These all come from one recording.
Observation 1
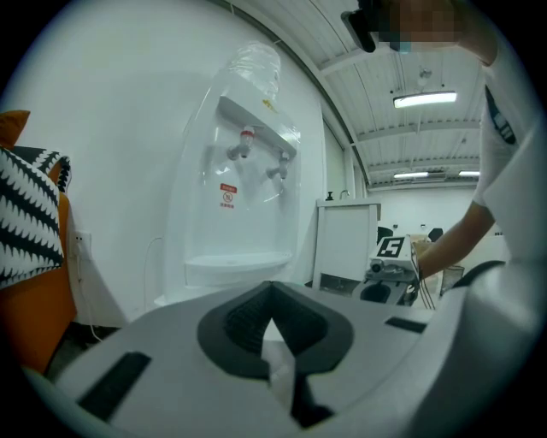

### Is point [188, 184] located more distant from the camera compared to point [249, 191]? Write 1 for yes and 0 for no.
0

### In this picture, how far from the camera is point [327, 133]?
Roughly 200.1 cm

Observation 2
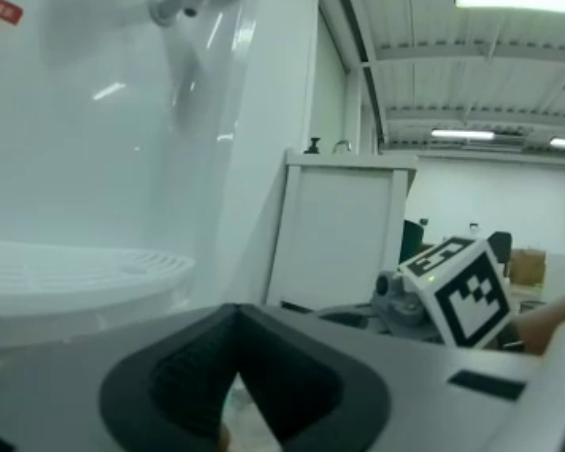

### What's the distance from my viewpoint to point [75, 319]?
Roughly 9.0 cm

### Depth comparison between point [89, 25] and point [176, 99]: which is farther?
Point [176, 99]

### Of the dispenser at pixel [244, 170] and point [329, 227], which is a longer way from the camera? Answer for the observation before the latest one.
Point [329, 227]

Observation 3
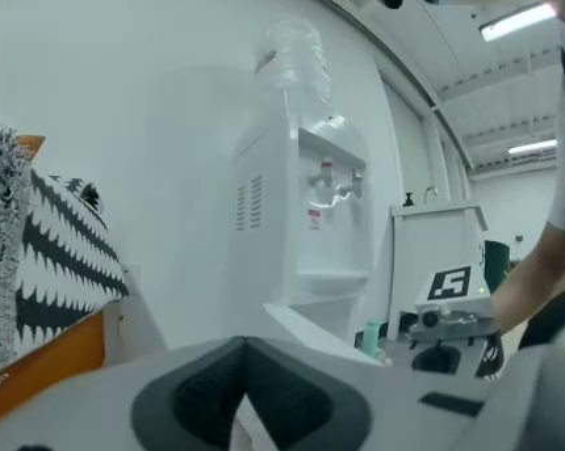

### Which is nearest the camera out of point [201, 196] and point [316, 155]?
Point [316, 155]

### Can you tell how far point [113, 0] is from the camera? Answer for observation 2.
Roughly 9.7 cm

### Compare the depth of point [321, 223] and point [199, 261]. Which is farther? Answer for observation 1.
Point [321, 223]

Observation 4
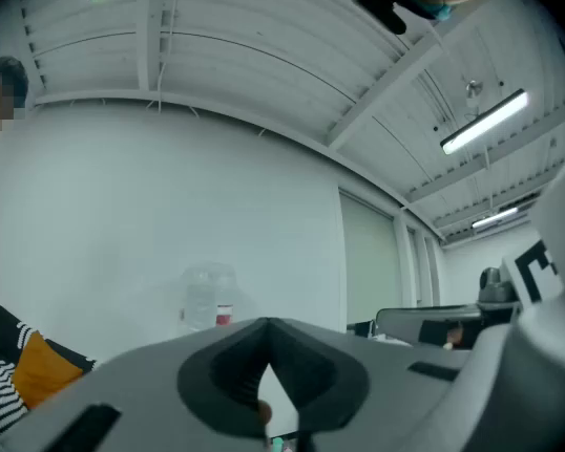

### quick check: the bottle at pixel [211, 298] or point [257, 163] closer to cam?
The bottle at pixel [211, 298]

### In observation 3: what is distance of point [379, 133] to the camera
Roughly 128.2 cm

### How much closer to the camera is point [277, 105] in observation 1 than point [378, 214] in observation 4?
214.2 cm

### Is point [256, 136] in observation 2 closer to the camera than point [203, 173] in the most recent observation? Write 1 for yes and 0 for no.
1

